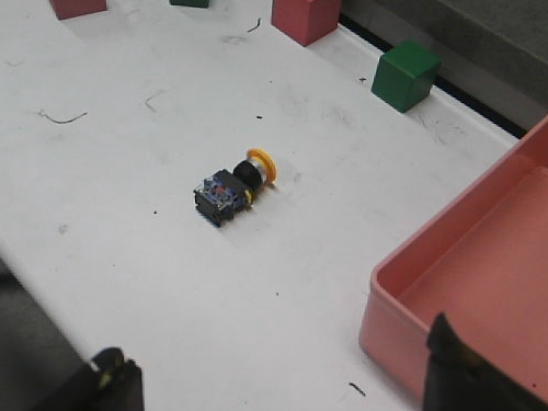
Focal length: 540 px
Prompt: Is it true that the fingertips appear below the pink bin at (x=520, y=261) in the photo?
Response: yes

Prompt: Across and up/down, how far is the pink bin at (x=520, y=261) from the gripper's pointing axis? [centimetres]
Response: right: 22.1, down: 12.4

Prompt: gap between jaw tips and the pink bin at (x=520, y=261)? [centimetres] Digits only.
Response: 43.8

